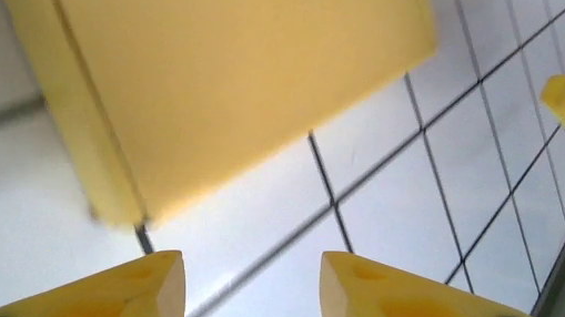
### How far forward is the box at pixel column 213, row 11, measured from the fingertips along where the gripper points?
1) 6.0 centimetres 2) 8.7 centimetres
2

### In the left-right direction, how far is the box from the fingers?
left by 1.3 centimetres

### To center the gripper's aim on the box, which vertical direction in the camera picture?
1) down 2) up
2

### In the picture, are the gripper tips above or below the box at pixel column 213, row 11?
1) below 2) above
1

